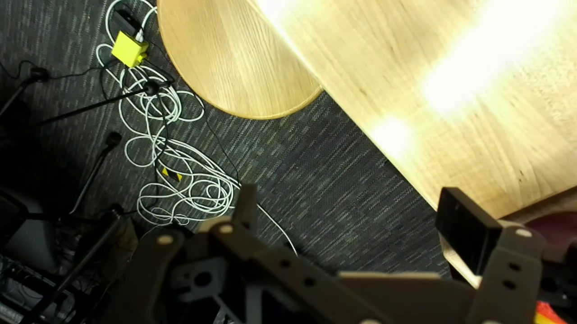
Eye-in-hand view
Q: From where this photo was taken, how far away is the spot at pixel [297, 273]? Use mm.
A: about 86 millimeters
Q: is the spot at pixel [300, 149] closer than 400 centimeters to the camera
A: yes
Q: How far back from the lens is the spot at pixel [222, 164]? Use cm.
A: about 164.3 centimeters
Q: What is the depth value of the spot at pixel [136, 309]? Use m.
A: about 0.079 meters
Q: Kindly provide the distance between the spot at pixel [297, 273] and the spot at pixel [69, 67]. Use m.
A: about 1.986 meters
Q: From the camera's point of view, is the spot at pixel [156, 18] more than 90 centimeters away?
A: yes
